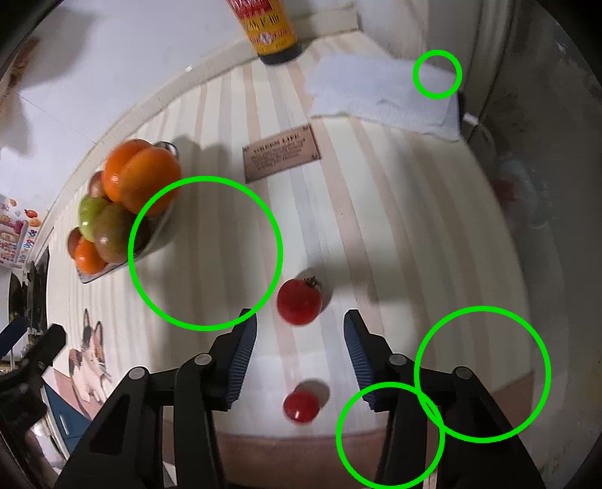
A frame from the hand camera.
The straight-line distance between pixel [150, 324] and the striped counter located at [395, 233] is 252 millimeters.
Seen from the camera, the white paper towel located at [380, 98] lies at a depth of 167 millimeters.
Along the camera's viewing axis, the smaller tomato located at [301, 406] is 134 millimeters out.
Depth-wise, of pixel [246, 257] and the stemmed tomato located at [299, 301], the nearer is the stemmed tomato located at [299, 301].
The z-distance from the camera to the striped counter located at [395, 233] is 160 millimeters.
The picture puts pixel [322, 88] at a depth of 184 millimeters.
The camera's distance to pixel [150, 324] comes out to 207 millimeters.
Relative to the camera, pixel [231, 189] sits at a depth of 208 millimeters.
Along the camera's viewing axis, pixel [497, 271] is 131 millimeters out.
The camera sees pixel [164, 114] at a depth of 293 millimeters.
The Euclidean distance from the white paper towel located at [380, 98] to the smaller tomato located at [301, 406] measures 256 millimeters.
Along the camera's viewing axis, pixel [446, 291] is 141 millimeters out.
